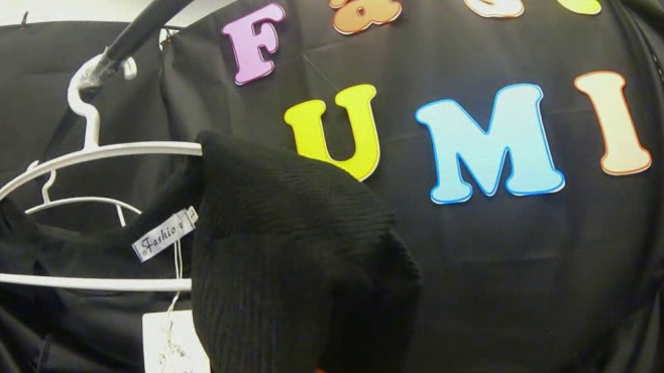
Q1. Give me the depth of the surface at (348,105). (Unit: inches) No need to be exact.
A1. Roughly 39 inches

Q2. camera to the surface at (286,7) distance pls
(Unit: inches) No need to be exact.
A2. Roughly 41 inches

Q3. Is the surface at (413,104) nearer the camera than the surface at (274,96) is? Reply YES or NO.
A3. YES

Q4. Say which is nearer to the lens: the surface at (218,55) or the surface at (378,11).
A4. The surface at (378,11)

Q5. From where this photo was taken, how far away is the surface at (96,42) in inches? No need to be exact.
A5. Roughly 43 inches

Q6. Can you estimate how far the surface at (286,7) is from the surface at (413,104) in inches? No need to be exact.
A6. Roughly 26 inches

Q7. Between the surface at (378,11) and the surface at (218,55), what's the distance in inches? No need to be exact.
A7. Roughly 26 inches

